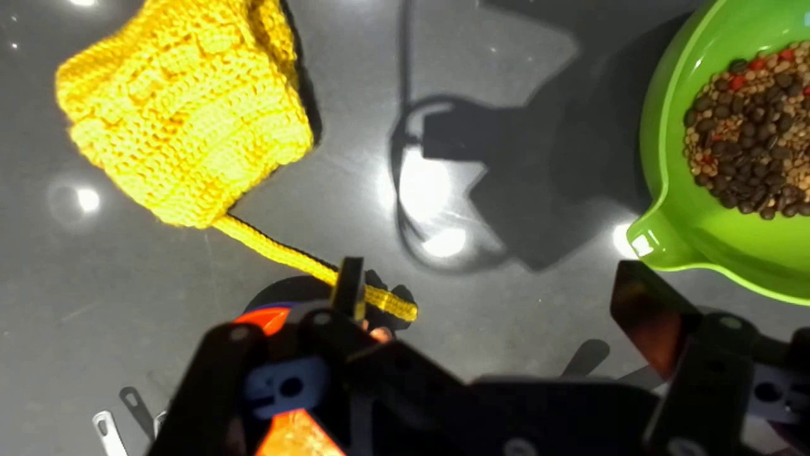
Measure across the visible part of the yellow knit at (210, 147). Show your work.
True size ≈ 14.9 cm
Edge pixels: (99, 166), (311, 130)
Size in pixels = sqrt((311 - 99)^2 + (166 - 130)^2) = 215 px
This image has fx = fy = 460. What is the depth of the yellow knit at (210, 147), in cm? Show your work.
Distance from the camera = focal length * true size / size in pixels = 460 * 14.9 / 215 = 31.9 cm
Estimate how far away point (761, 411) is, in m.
0.113
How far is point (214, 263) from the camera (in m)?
0.387
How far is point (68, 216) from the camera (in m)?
0.397
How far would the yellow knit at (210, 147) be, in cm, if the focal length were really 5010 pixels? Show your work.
Distance from the camera = focal length * true size / size in pixels = 5010 * 14.9 / 215 = 347.2 cm
